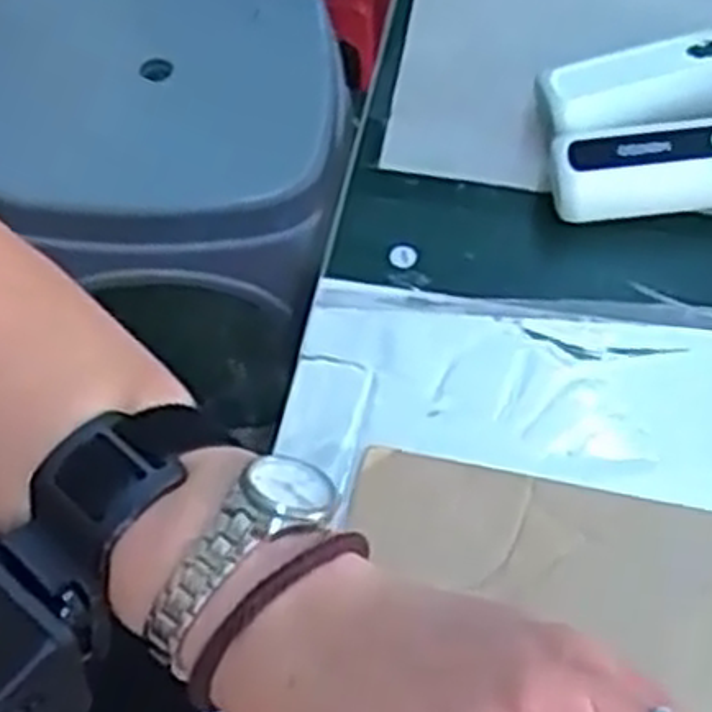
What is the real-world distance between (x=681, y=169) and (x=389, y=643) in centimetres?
25.1

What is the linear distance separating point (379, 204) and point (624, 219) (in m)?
0.105

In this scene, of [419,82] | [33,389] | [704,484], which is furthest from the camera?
[419,82]

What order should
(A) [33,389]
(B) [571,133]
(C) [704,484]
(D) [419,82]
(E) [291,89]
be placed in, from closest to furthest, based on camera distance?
1. (A) [33,389]
2. (C) [704,484]
3. (B) [571,133]
4. (D) [419,82]
5. (E) [291,89]

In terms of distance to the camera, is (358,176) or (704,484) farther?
(358,176)

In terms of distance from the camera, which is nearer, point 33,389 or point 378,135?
point 33,389

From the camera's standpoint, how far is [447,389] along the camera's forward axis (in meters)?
0.429

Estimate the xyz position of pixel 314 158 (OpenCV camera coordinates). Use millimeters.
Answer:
(-31, -151, 854)

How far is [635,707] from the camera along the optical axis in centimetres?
26.8

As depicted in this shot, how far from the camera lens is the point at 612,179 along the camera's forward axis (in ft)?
1.472

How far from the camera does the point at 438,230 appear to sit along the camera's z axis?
1.547ft

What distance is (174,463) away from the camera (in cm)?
32.6

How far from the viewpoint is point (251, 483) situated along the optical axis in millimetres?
318

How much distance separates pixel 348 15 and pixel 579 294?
1.021 meters

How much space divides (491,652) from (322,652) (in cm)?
4.3

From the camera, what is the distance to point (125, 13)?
0.908 metres

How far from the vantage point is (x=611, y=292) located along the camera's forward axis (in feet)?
1.477

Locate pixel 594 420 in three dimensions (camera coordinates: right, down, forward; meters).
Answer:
(0.091, 0.025, 0.421)

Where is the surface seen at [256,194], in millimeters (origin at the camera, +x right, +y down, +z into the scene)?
(-72, -118, 823)

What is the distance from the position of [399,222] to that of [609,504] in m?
0.152

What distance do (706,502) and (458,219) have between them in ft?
0.525

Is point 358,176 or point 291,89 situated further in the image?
point 291,89

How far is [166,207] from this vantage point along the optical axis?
2.736 ft
